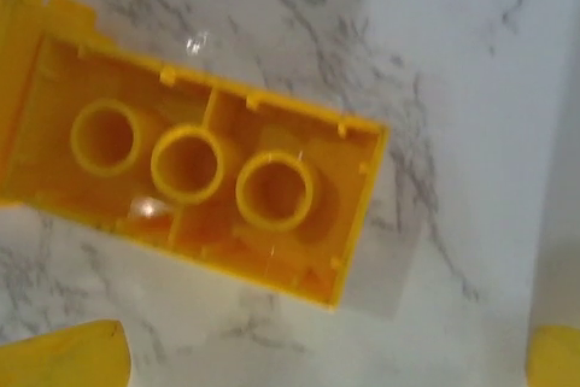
You point straight at the yellow brick at (194,174) after moving 2.6 centimetres left and 3.2 centimetres up.
Projected onto the approach axis, the distance from the fingertips to the yellow brick at (194,174) comes to 1.2 centimetres.
